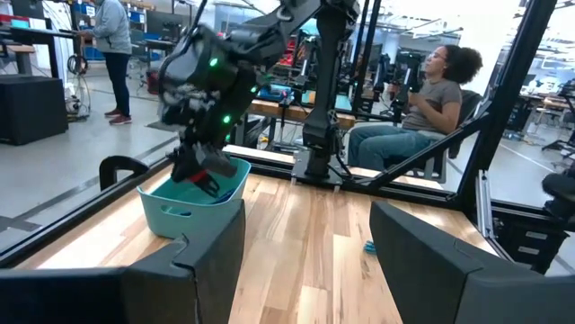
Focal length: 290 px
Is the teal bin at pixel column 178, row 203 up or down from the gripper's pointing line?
Down.
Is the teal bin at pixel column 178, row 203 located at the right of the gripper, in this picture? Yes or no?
No
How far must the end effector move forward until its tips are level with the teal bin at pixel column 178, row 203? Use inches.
Approximately 10.9 inches.
